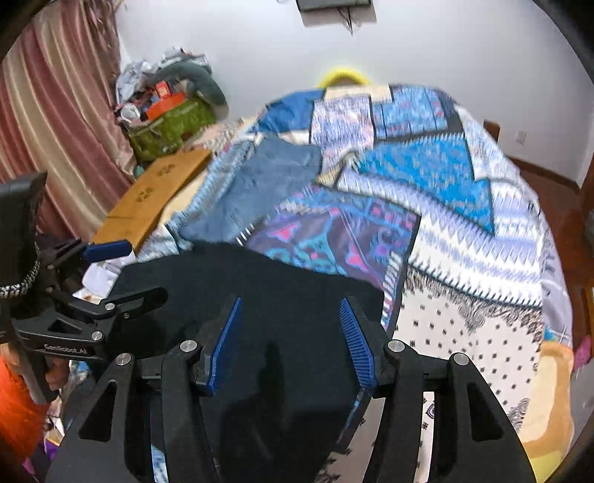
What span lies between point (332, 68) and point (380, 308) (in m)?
1.418

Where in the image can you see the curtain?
(55, 122)

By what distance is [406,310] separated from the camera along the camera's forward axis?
19.4cm

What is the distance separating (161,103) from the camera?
1058 millimetres

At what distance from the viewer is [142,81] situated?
110.0cm

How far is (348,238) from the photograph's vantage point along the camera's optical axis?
0.859 ft

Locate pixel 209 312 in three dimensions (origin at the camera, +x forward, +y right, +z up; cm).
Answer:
(20.4, -7.8, -6.3)

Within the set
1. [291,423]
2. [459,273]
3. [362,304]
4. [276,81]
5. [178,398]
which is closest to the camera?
[178,398]

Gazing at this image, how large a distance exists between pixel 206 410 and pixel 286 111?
69.3 centimetres

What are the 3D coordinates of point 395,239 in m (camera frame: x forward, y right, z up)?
(0.253, 0.124, 0.009)

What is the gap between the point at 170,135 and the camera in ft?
4.041

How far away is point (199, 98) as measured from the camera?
1.304 meters

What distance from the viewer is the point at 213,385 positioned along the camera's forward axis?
0.062 meters

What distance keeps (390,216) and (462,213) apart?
0.132 m

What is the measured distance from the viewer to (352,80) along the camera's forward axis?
1061mm

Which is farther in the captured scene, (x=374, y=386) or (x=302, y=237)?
(x=302, y=237)

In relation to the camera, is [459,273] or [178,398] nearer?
[178,398]

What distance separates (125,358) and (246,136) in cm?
65.4
